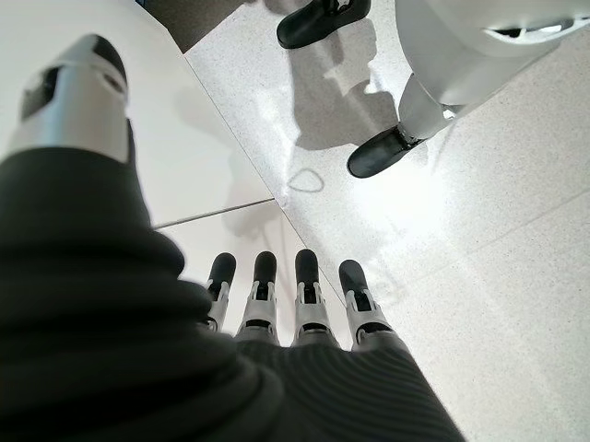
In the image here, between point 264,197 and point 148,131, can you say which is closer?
point 148,131

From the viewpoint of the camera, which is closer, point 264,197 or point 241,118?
point 264,197

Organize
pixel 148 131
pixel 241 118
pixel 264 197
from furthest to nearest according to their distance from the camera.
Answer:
pixel 241 118 → pixel 264 197 → pixel 148 131

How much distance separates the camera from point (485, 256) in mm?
559

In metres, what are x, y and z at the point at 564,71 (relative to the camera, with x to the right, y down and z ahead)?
(0.508, -0.234, 0.515)

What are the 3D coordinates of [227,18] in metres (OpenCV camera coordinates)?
(-0.093, -0.375, 0.593)

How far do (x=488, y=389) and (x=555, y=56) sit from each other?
1.977ft

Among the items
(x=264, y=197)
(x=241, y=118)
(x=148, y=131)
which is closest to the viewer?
(x=148, y=131)

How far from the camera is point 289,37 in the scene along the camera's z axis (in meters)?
0.561

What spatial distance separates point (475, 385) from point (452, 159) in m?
0.416

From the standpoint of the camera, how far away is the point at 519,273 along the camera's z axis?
21.73 inches

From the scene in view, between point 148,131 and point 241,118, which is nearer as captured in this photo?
point 148,131

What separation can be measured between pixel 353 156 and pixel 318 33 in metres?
0.239

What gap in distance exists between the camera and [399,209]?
1.888 ft

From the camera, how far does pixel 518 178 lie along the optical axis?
0.543m

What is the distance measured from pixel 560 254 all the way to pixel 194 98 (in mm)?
700

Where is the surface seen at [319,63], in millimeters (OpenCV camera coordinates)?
(89, -276, 572)

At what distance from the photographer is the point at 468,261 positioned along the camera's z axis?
0.562m

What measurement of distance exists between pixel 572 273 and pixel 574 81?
0.342m

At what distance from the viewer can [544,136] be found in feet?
1.740

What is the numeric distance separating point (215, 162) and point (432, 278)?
47.5 cm

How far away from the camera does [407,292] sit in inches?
22.55

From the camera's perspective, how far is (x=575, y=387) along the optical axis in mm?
527
